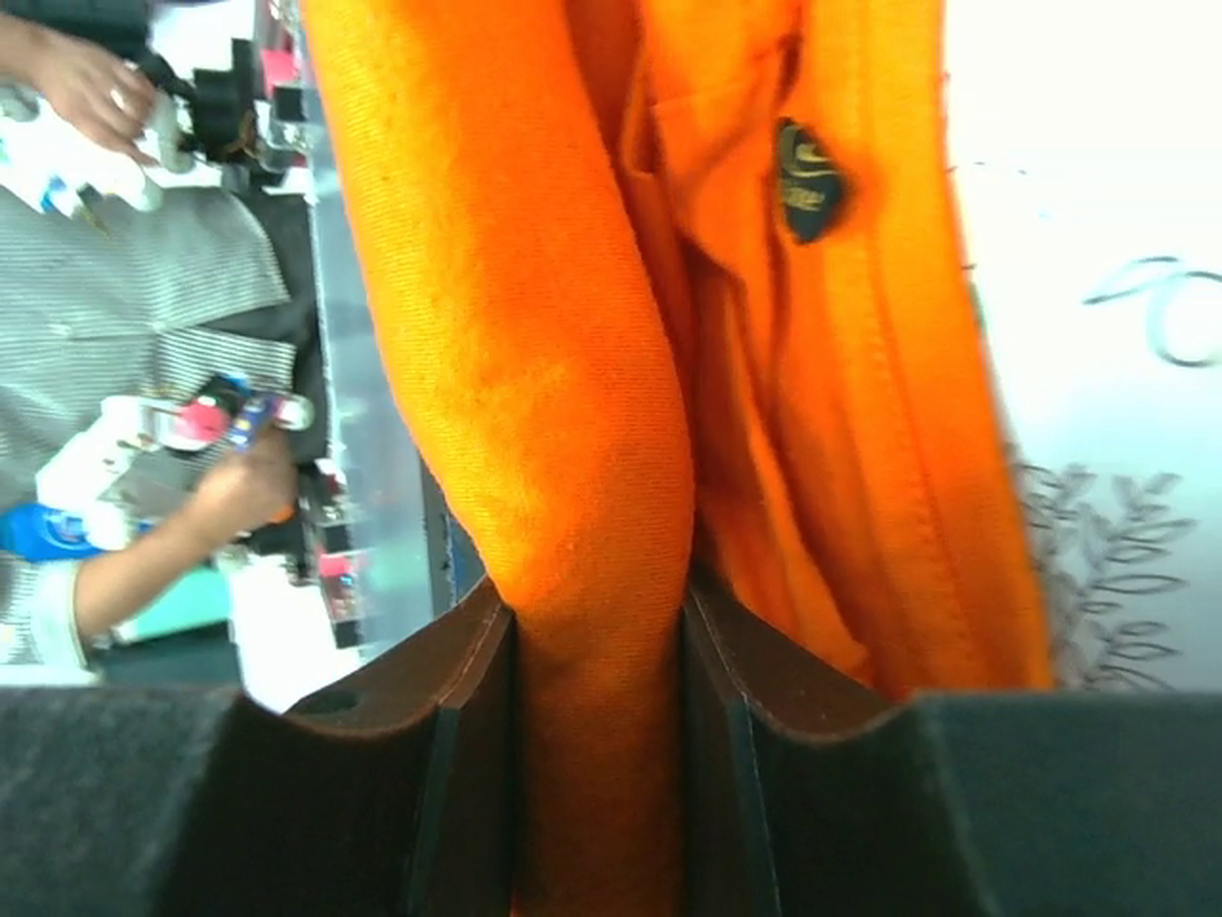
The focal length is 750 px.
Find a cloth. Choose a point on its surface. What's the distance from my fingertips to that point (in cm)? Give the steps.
Where the fingertips would meet: at (604, 563), depth ≈ 14.9 cm
Cloth: at (617, 342), depth ≈ 10.9 cm
Ahead = object depth - fingertip depth = 10.9 - 14.9 = -4.0 cm
Right of the fingertips ≈ 0.2 cm
Down from the fingertips ≈ -3.7 cm
Distance = sqrt(ahead^2 + right^2 + down^2) = sqrt((-4.0)^2 + 0.2^2 + (-3.7)^2) = 5.5 cm
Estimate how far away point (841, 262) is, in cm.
10.7
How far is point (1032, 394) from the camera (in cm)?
8.8
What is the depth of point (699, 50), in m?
0.11
